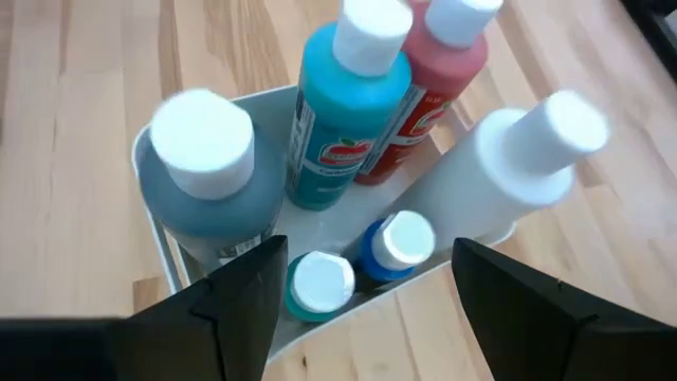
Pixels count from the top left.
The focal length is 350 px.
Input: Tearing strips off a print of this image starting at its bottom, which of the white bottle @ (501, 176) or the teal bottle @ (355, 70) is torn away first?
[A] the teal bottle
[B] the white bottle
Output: B
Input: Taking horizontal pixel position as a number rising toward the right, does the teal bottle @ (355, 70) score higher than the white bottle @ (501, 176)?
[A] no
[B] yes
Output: A
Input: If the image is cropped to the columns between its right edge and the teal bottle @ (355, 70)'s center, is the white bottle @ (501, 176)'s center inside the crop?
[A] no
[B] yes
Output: B
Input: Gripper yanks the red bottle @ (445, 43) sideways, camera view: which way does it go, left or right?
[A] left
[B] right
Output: A
